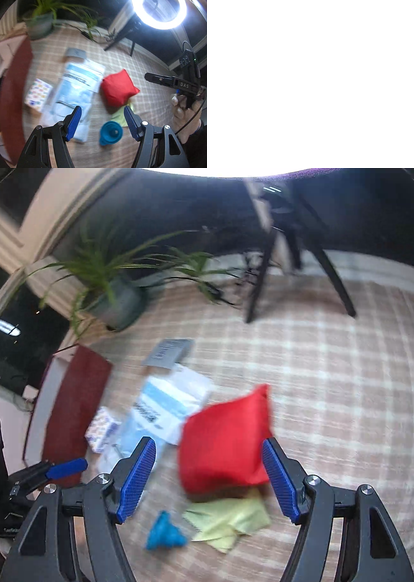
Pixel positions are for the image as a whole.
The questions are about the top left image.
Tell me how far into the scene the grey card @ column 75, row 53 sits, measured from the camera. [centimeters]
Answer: It's roughly 24.6 centimeters from the lens.
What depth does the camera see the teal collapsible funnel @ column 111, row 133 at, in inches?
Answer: I'd say 7.9 inches.
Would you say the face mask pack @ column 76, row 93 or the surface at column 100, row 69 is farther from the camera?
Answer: Looks like the surface at column 100, row 69.
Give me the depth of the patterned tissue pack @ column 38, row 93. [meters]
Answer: I'd estimate 0.147 meters.
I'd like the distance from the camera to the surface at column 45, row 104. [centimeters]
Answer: It's about 15.5 centimeters away.
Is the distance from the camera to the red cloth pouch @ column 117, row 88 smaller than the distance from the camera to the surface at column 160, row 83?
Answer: No
